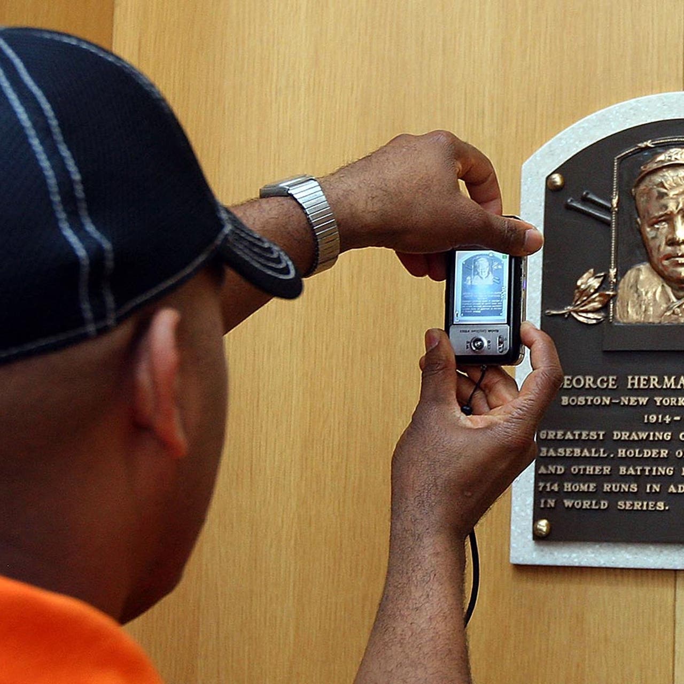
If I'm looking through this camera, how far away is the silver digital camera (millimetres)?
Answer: 1149 mm
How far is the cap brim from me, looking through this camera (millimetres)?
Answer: 813 mm
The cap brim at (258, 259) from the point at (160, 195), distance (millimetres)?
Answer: 90 mm
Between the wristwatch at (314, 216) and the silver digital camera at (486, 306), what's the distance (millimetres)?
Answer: 145 mm
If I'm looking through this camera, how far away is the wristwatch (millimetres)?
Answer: 1081 mm
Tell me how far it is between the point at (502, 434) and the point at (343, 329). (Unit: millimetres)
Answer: 380 mm
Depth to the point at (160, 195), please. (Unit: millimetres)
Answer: 735 mm
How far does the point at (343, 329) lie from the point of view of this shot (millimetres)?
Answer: 1411 mm
